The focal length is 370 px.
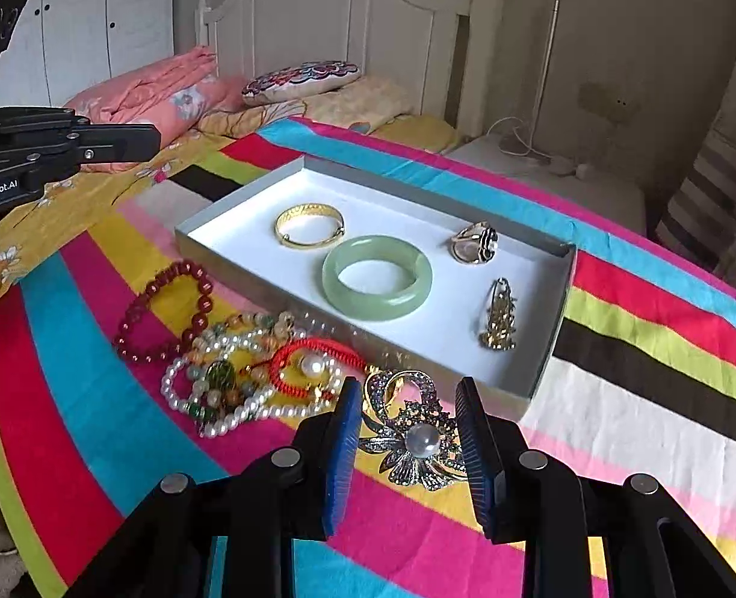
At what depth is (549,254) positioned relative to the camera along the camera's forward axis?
287 mm

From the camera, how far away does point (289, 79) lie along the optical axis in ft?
2.993

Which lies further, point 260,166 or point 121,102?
point 121,102

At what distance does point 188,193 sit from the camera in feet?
1.288

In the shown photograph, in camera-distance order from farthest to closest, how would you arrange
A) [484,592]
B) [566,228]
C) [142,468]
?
1. [566,228]
2. [142,468]
3. [484,592]

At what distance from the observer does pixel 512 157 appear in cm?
86.2

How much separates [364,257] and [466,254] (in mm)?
84

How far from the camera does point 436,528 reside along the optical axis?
152 millimetres

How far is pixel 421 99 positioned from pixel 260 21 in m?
0.866

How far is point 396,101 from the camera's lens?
3.371 feet

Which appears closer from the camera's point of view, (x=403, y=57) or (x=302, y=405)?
(x=302, y=405)

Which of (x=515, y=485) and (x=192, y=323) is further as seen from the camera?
(x=192, y=323)

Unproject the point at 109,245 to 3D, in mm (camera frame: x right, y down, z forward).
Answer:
(-276, -55, 321)

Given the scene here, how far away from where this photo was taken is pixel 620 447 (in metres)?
0.174

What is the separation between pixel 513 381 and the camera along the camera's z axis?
209mm

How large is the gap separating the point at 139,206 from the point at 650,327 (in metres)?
0.549

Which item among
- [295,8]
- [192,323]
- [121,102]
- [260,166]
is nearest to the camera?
[192,323]

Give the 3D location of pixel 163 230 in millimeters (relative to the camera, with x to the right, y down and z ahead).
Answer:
(-211, -69, 336)

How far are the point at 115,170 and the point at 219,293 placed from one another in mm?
970

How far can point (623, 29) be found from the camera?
0.603 meters

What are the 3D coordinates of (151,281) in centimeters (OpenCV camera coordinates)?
(-18.0, -1.4, 26.9)

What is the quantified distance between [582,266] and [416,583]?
0.297 m

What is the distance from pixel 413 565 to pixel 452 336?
14.5 cm
